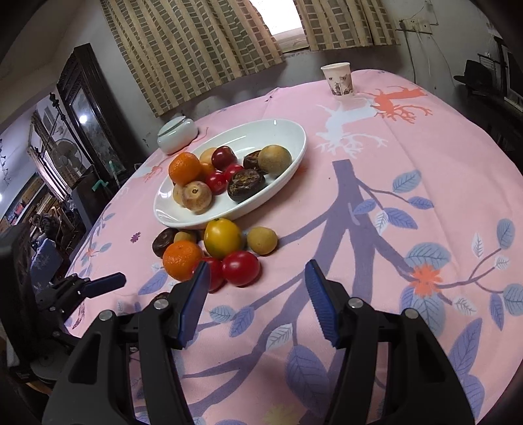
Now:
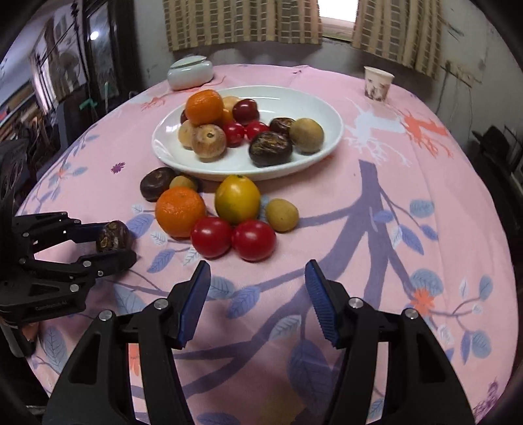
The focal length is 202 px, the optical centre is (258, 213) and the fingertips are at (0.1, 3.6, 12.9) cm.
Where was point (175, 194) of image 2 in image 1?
[174, 248]
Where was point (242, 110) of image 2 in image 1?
[219, 158]
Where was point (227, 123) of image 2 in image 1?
[208, 175]
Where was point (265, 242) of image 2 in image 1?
[250, 267]
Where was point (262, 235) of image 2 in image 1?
[245, 262]
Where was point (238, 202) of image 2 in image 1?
[219, 241]
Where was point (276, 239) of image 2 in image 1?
[260, 262]
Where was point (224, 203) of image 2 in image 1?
[209, 244]
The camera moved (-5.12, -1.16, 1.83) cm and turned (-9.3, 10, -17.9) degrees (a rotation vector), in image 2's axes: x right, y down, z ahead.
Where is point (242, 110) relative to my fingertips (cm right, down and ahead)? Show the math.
In image 1: (219, 158)
Lens distortion: small
Corrected for the turn = (219, 158) rotated by (9.3, -10, 17.9) degrees = (204, 101)
Parallax in x = 204 - 242 = -38 px
Pixels from centre = 204 - 258 = -54 px
Depth = (focal length * move right - pixels from centre * move ahead) / parallax = (202 * (-5.12) - (-54) * 1.83) / (-38) = (-1034.24 - (-98.82)) / (-38) = -935.42 / (-38) = 24.6 cm
Right of the camera ~ -2.2 cm
Down from the camera ~ -14.0 cm
From the fingertips = (right, down, depth) - fingertips = (-2.2, -14.0, 24.6) - (0.1, 3.6, 12.9) = (-2.3, -17.6, 11.7) cm
Would closing now pinch that exact spot? no
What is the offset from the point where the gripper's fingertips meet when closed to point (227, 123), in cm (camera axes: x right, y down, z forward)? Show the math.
In image 1: (208, 175)
Lens distortion: small
Corrected for the turn = (208, 175) rotated by (9.3, -10, 17.9) degrees = (187, 116)
Parallax in x = 187 - 227 = -40 px
Pixels from centre = 187 - 258 = -71 px
Depth = (focal length * move right - pixels from centre * move ahead) / parallax = (202 * (-5.12) - (-71) * 1.83) / (-40) = (-1034.24 - (-129.93)) / (-40) = -904.31 / (-40) = 22.6 cm
Right of the camera ~ -3.8 cm
Down from the camera ~ -11.0 cm
From the fingertips = (right, down, depth) - fingertips = (-3.8, -11.0, 22.6) - (0.1, 3.6, 12.9) = (-3.9, -14.6, 9.7) cm
Would closing now pinch that exact spot? no
